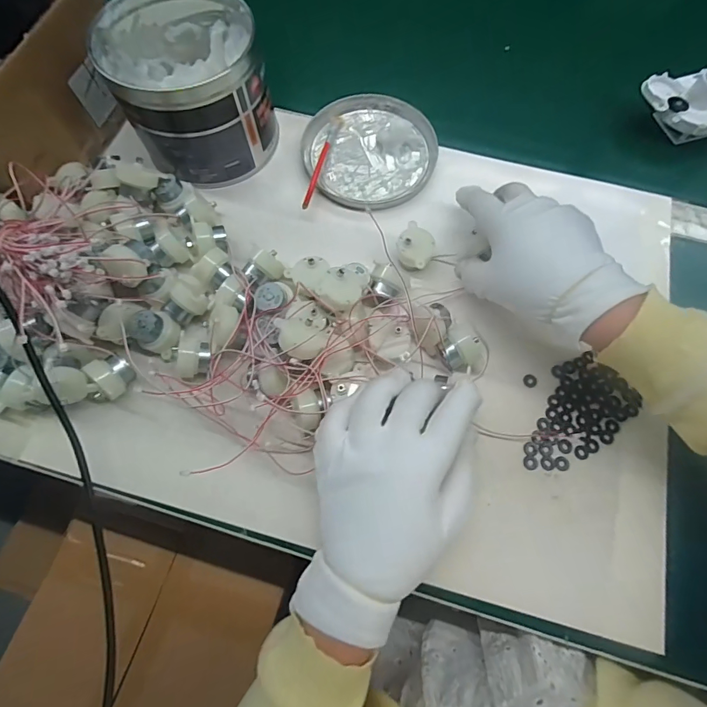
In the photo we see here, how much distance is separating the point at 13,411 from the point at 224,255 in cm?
19.7

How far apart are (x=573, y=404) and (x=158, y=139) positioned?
415mm

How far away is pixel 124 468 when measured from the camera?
31.3 centimetres

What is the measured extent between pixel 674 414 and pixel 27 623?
68.0 cm

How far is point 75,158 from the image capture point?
1.269ft

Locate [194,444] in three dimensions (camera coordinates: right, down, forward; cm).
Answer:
(-12.2, 6.9, 32.4)

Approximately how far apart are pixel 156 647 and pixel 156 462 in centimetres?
31.2

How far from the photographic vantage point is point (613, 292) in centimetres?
24.9

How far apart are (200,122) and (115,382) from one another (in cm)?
22.4

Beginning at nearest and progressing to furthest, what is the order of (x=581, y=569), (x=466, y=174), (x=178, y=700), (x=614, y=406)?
(x=581, y=569)
(x=614, y=406)
(x=466, y=174)
(x=178, y=700)

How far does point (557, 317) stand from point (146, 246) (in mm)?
315

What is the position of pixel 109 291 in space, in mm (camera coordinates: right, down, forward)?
(-202, -52, 348)

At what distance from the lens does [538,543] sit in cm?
29.4

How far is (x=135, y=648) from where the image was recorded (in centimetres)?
48.2

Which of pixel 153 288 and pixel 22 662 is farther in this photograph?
pixel 22 662

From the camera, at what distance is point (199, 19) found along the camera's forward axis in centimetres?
37.6

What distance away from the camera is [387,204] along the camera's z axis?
38.8 cm

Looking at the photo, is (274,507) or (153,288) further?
(153,288)

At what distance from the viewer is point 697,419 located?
244mm

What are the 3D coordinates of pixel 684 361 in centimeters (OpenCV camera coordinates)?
(19.0, 0.4, 23.3)

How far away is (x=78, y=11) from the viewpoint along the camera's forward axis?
1.106 feet

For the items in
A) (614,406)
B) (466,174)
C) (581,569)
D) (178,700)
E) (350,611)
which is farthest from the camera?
(178,700)

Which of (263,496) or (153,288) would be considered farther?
(153,288)
